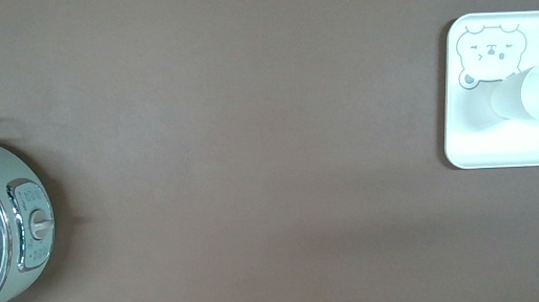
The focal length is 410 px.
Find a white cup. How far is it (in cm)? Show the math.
Pixel: (538, 94)
Opposite edges: (532, 67), (532, 120)
Size in the image = 120 - 67 = 53 px
True size ≈ 6.6 cm
Depth = focal length * true size / size in the image = 410 * 6.6 / 53 = 51.1 cm
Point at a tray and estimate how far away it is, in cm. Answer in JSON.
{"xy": [492, 47], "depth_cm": 58.9}
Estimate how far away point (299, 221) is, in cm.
62.4
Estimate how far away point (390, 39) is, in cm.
59.0
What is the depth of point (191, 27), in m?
0.585
